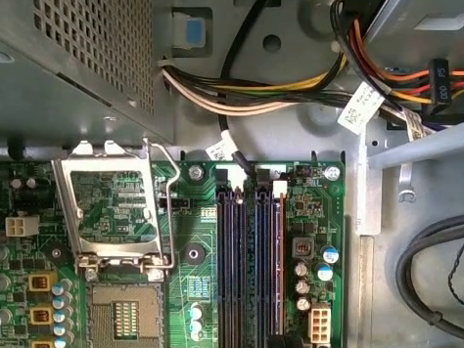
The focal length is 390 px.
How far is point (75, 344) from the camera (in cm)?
21.3
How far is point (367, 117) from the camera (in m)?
0.179
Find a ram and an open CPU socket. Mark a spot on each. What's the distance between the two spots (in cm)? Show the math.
Ram: pixel (277, 273), depth ≈ 19.8 cm
Open CPU socket: pixel (125, 323), depth ≈ 21.2 cm
Gap across the image ≈ 8.8 cm
Depth gap = 21.2 - 19.8 = 1.4 cm
Distance = sqrt(gap across the image^2 + depth gap^2) = sqrt(8.8^2 + 1.4^2) = 8.9 cm
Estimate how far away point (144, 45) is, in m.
0.159
